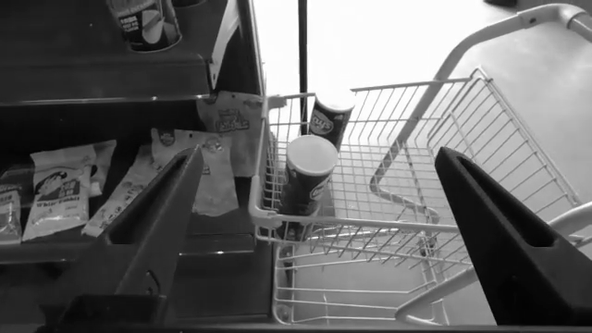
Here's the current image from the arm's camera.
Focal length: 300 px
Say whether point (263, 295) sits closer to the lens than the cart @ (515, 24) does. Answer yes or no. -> no
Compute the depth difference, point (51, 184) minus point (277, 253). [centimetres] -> -32 centimetres
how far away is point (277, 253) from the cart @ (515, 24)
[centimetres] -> 86 centimetres
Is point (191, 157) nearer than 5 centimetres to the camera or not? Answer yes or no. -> no
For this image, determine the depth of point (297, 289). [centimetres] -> 101 centimetres
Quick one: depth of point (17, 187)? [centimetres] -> 70 centimetres
